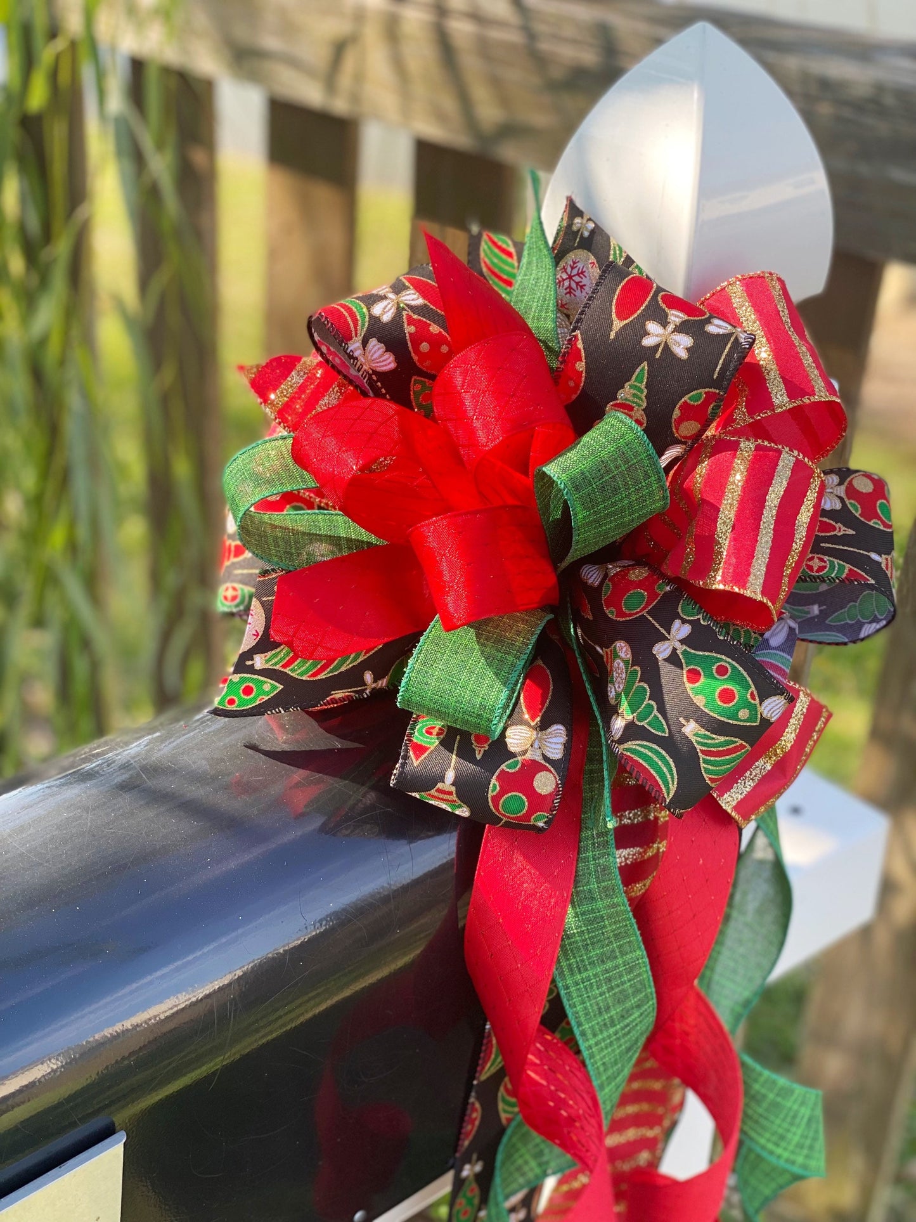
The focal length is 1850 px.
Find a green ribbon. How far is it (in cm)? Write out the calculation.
Position in the image: (539, 285)
Edge pixels: (532, 172), (551, 368)
Size in the image = √((551 − 532)² + (368 − 172)²) = 197 px
Real size ≈ 9.4 cm
Distance = focal length × real size / size in the image = 1850 × 9.4 / 197 = 88.3 cm
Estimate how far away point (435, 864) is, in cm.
83.9
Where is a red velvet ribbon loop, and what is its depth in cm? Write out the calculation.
Position in the image: (485, 562)
Edge pixels: (416, 557), (552, 566)
Size in the image = √((552 − 416)² + (566 − 557)²) = 136 px
Real size ≈ 6.0 cm
Distance = focal length × real size / size in the image = 1850 × 6.0 / 136 = 81.6 cm
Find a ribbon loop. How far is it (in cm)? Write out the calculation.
Position in the image: (599, 489)
Edge pixels: (551, 552), (644, 433)
Size in the image = √((644 − 551)² + (552 − 433)²) = 151 px
Real size ≈ 6.6 cm
Distance = focal length × real size / size in the image = 1850 × 6.6 / 151 = 80.9 cm
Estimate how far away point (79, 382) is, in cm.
170.9
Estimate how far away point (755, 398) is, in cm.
85.3
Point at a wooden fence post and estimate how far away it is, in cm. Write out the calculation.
Position in the image: (181, 378)
Edge pixels: (176, 75), (186, 695)
Size in the image = √((186 − 176)² + (695 − 75)²) = 620 px
Real size ≈ 65.0 cm
Distance = focal length × real size / size in the image = 1850 × 65.0 / 620 = 194.0 cm
